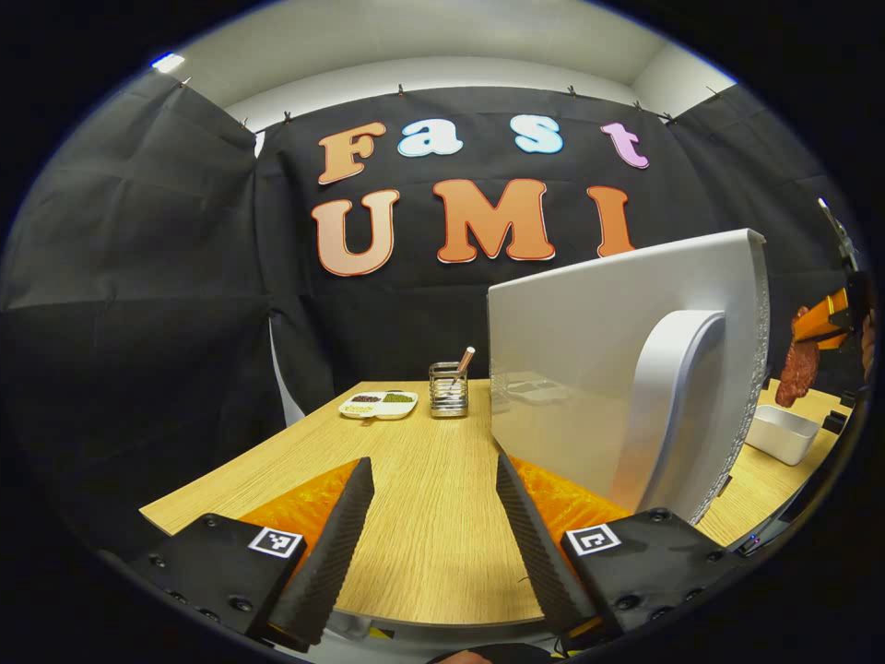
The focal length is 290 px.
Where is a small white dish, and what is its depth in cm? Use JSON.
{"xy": [379, 404], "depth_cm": 64.6}
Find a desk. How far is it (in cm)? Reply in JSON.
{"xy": [429, 461], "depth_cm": 39.6}
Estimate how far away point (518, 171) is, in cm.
80.6
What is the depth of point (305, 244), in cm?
93.1
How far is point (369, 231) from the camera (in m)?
0.884
